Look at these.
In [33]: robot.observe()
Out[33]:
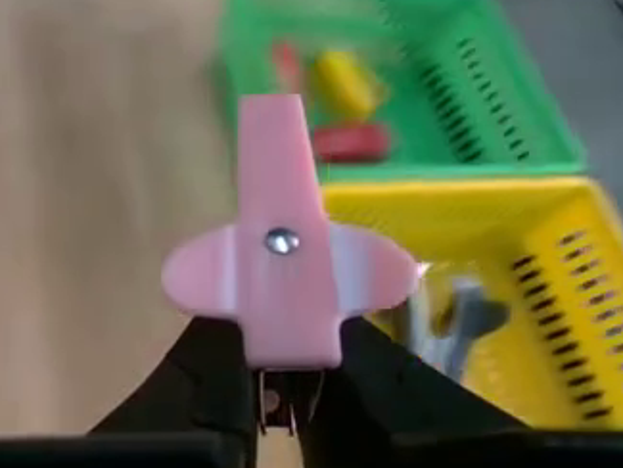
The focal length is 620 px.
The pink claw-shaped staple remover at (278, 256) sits 0.09 metres from the camera.
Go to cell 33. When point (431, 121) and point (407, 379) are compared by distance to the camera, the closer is point (407, 379).
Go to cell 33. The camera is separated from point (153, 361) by 0.21 metres.
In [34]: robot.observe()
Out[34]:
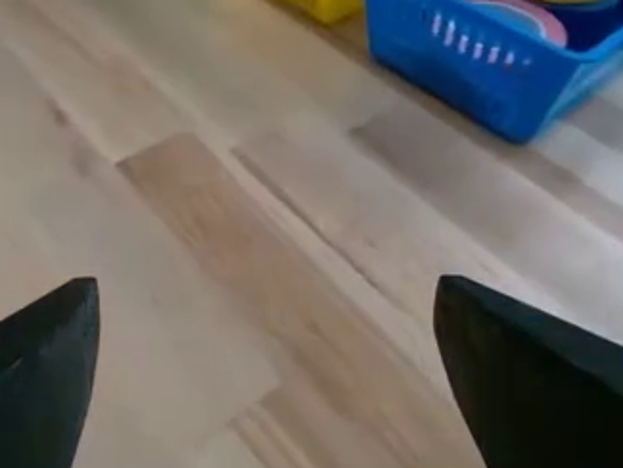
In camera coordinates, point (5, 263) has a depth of 0.22 metres.
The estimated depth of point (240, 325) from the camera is 0.21 metres.
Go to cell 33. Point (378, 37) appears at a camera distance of 0.33 metres.
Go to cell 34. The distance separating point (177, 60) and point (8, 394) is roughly 0.26 metres.
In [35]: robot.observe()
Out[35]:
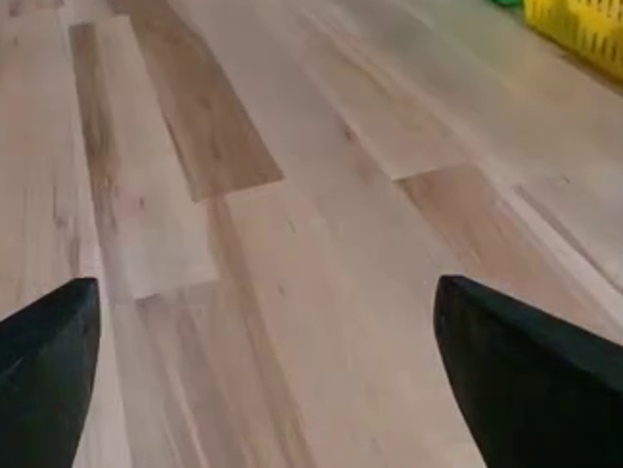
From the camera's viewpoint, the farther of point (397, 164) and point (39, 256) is point (397, 164).
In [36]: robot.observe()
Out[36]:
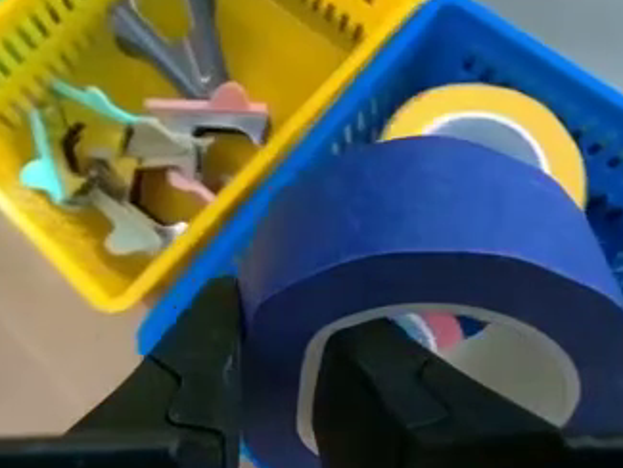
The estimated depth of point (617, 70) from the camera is 0.86 metres.
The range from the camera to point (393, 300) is 0.08 metres.
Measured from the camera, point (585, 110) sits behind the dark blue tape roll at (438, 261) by 0.13 metres.
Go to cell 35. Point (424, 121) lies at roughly 0.32 metres from the camera.
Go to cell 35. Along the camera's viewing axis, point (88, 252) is 0.25 metres out.
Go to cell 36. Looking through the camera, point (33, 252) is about 0.24 metres away.
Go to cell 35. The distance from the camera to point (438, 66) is 0.36 metres.
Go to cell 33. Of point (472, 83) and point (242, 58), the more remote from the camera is point (472, 83).
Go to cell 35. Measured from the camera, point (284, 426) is 0.20 metres away.
